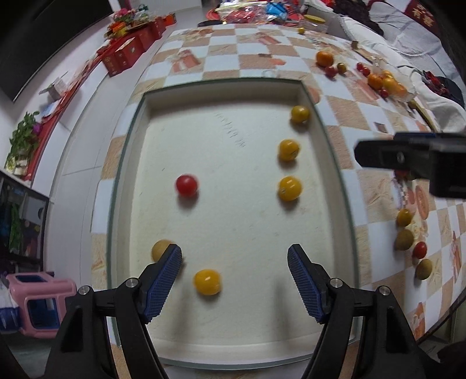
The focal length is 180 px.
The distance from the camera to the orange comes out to 0.228 m.
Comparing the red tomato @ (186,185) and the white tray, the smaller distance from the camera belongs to the red tomato.
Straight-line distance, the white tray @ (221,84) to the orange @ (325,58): 0.226 m.
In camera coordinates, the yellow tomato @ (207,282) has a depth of 0.127 m.
